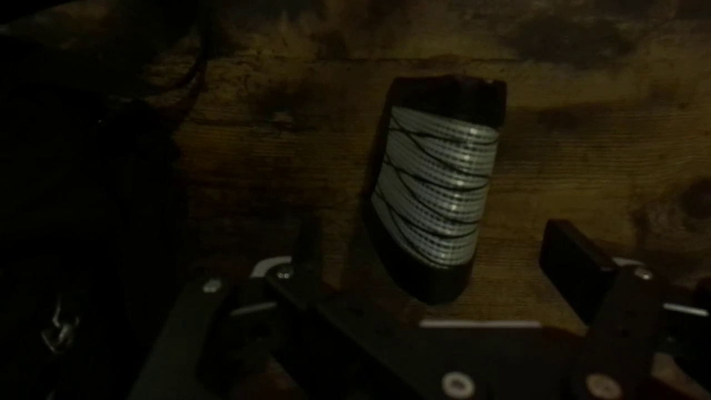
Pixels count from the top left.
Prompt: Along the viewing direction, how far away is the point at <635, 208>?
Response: Maybe 262 mm.

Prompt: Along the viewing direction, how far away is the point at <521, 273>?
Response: Maybe 277 mm.

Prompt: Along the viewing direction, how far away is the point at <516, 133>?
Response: Maybe 255 mm.

